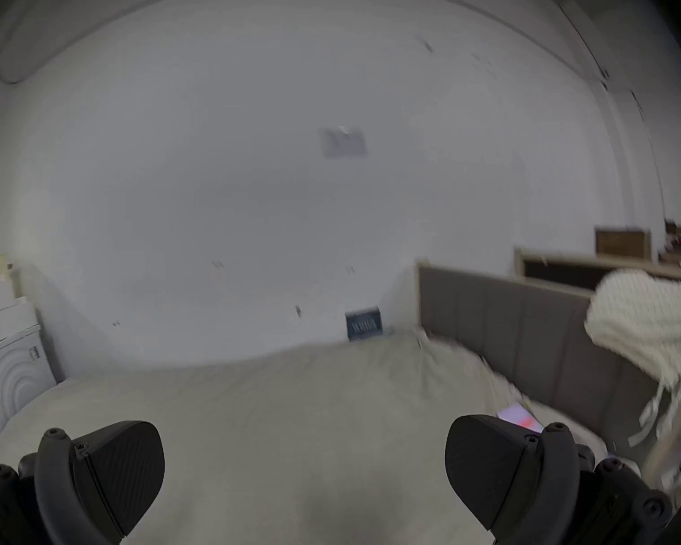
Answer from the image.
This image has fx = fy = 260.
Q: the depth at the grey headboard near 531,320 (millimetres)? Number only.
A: 542
